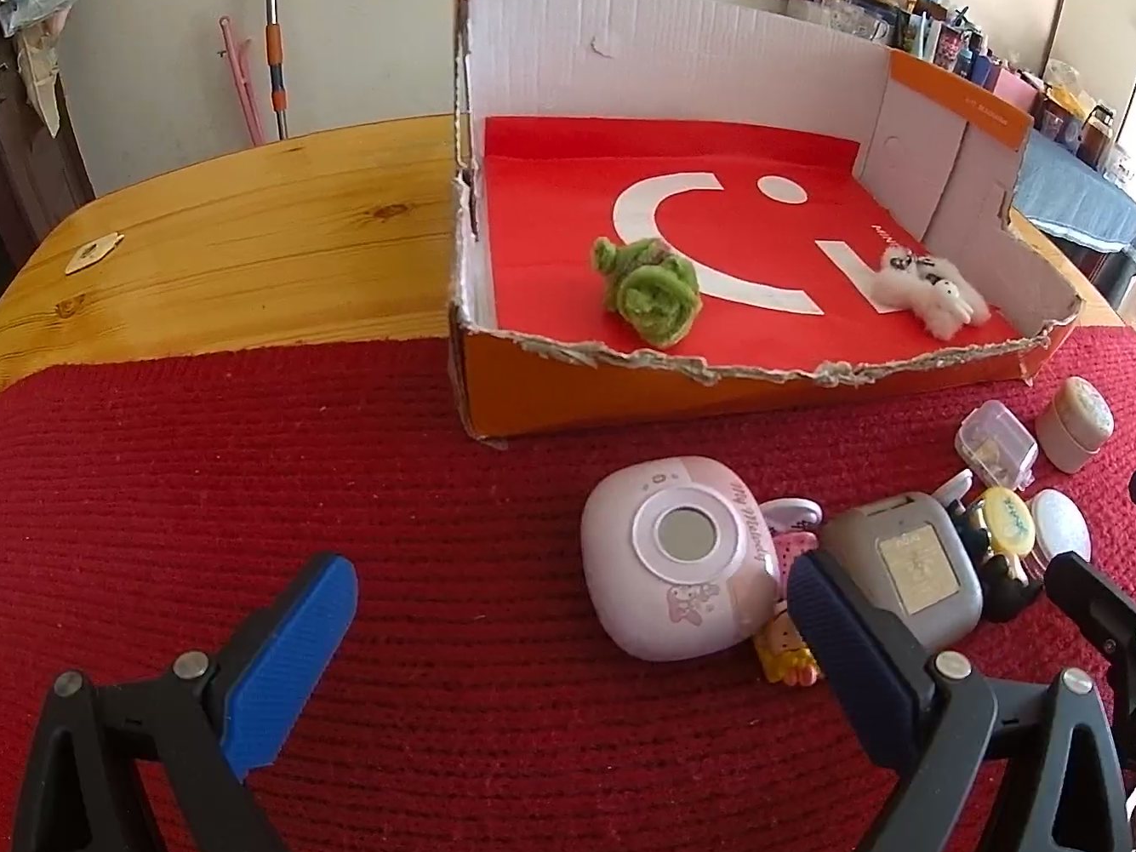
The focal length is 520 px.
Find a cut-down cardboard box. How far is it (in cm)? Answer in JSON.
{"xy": [779, 146], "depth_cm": 29.6}
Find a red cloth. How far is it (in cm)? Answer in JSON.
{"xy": [476, 757], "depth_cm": 9.9}
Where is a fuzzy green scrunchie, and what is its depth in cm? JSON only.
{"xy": [652, 284], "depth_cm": 16.0}
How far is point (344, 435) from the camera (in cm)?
15.5
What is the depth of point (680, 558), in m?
0.111
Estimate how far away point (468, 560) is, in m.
0.132
